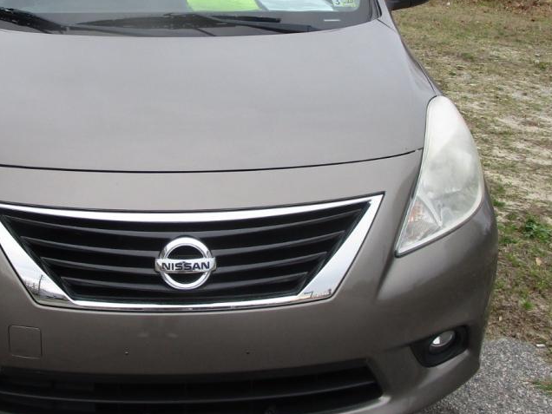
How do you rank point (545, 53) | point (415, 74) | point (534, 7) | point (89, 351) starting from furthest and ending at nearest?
point (534, 7), point (545, 53), point (415, 74), point (89, 351)

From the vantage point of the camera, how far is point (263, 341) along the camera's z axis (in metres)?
2.07

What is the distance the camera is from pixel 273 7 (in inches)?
125

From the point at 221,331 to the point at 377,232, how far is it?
1.56ft

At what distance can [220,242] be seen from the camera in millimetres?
2096

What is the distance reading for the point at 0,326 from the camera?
80.0 inches

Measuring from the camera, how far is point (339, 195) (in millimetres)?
2200

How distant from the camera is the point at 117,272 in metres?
2.07

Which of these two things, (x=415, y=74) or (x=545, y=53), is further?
(x=545, y=53)

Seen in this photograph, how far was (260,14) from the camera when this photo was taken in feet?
10.1

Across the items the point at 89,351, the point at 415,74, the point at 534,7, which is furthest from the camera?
the point at 534,7

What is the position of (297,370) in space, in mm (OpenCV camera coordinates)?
(48, 393, 2129)

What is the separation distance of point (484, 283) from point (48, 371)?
3.89 feet

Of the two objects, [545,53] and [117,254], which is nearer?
[117,254]

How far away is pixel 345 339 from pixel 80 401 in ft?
2.19

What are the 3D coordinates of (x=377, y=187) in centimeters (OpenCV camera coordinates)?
(26, -5, 226)

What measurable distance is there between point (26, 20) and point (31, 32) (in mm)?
130

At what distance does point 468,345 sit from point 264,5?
1.47m

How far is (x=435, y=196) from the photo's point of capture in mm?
2387

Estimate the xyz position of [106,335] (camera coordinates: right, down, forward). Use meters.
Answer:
(-0.40, 0.30, 2.02)

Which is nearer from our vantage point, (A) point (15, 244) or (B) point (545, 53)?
(A) point (15, 244)

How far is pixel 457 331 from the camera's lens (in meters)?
2.39

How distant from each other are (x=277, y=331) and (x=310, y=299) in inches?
4.4
